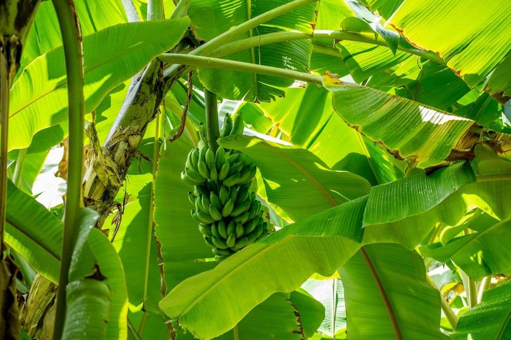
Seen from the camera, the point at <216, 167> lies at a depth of 3.30 m.
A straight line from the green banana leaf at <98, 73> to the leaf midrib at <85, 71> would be 0.07 m long.
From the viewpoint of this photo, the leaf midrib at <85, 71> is 2.72 m away.
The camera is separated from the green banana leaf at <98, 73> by 2.79 m.
